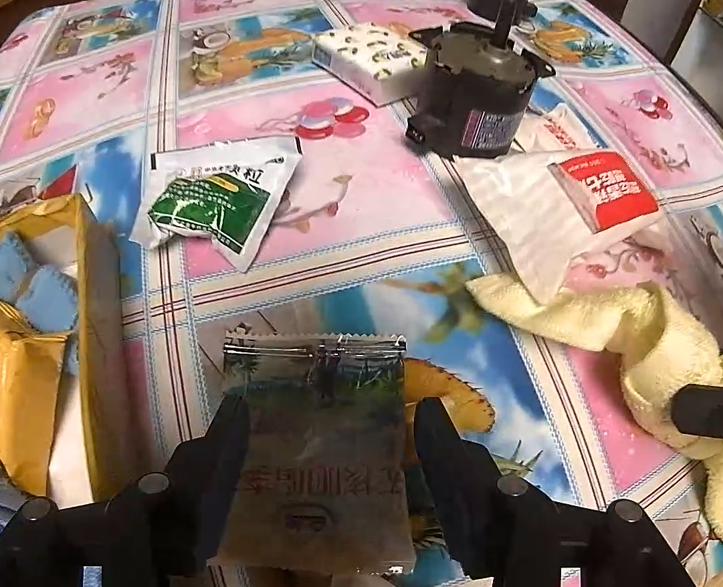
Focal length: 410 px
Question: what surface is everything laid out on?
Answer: A table with a colorful fruit-print tablecloth

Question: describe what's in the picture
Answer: A black gripper is over a clear, brownish packet, with other packets, a black motor, a yellow towel and an open yellow box nearby.

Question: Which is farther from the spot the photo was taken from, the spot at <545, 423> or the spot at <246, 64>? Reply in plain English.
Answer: I'd go with the spot at <246, 64>.

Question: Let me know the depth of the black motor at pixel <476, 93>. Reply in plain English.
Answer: About 7 in from the camera.

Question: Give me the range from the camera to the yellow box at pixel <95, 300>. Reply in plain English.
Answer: 5 in.

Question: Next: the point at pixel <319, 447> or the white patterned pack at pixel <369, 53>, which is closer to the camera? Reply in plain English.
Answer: Pretty sure it's the point at pixel <319, 447>.

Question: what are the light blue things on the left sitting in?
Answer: A yellow box

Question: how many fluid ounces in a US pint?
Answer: A US pint is 16 US fluid ounces.

